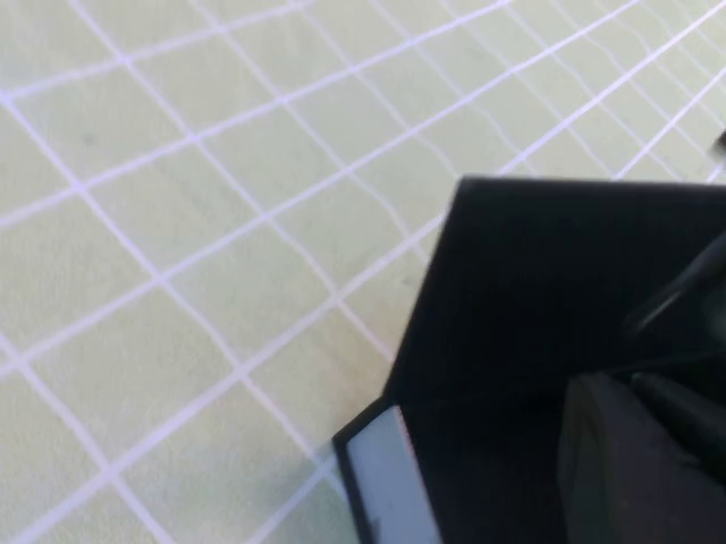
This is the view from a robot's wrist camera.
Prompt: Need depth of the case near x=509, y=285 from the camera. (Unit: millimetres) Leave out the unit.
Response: 176

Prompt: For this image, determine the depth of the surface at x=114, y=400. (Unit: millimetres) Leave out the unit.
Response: 190

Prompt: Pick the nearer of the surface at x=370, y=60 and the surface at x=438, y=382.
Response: surface at x=438, y=382

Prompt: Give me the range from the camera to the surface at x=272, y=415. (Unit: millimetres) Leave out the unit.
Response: 209

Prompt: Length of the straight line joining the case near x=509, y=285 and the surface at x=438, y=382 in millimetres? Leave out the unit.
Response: 39

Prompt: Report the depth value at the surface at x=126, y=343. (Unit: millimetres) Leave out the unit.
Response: 199

